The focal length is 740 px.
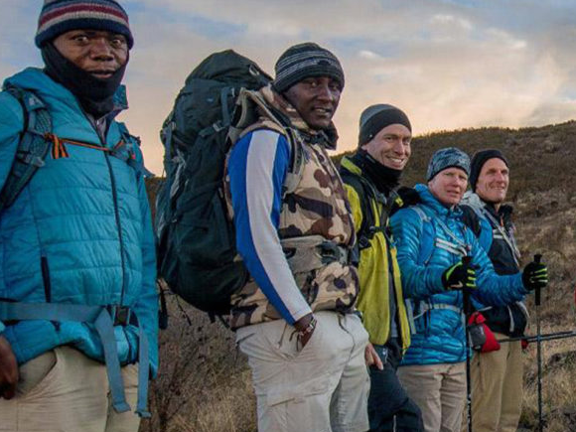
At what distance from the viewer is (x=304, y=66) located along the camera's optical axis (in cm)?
289

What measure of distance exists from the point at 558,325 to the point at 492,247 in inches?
276

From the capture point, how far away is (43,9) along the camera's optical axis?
95.5 inches

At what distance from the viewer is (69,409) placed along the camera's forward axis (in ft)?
6.96

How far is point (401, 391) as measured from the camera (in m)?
2.91

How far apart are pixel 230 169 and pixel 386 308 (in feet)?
3.23

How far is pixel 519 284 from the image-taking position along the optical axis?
3797 mm

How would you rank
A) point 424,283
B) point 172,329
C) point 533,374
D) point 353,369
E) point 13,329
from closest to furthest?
point 13,329
point 353,369
point 424,283
point 172,329
point 533,374

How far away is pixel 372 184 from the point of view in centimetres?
337

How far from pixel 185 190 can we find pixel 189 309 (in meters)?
5.02

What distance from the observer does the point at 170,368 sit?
566 cm

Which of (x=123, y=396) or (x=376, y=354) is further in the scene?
(x=376, y=354)

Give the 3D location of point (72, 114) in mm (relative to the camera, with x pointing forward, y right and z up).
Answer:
(2326, -650, 307)

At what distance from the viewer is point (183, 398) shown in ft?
18.5

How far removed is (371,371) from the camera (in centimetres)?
291

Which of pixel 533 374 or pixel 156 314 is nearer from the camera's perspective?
pixel 156 314

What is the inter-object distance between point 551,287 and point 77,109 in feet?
39.5

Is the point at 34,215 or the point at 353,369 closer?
the point at 34,215

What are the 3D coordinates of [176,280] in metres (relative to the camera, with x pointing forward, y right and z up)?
(2.54, -0.37, -0.22)

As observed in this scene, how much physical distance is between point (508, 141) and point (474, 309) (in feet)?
126

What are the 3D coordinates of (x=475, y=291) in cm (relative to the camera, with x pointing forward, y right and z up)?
(395, 101, -41)

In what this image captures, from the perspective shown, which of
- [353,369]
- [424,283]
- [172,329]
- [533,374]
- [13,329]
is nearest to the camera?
[13,329]

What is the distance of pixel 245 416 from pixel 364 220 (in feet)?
10.4
